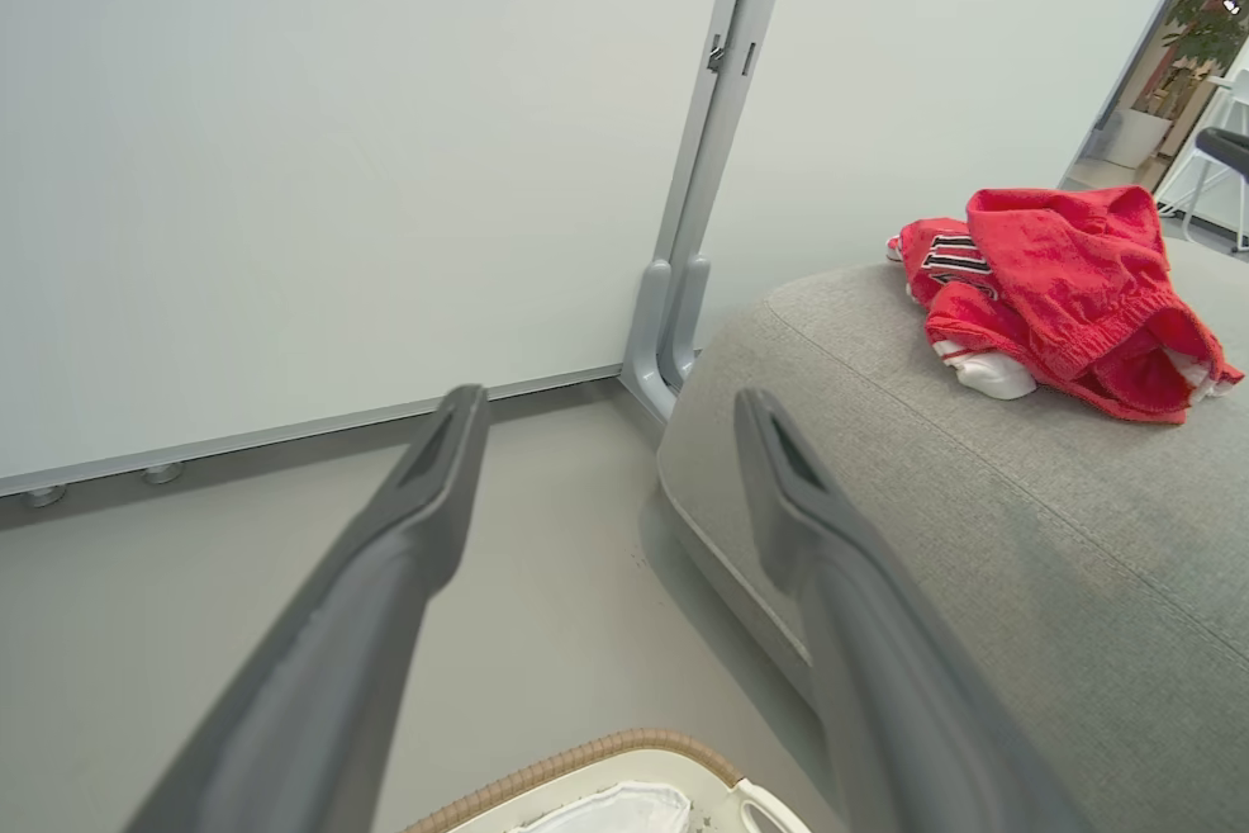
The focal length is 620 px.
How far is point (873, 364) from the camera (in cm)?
47.3
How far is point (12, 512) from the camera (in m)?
0.610
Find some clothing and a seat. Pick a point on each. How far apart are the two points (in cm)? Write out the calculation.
Clothing: at (1062, 297), depth ≈ 38.7 cm
Seat: at (1048, 547), depth ≈ 36.8 cm
Offset in the image plane ≈ 15.9 cm
Depth offset = 38.7 - 36.8 = 1.9 cm
Straight-line distance = √(offset in the image plane² + depth offset²) = √(15.9² + 1.9²) = 16.0 cm
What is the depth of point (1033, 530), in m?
0.374
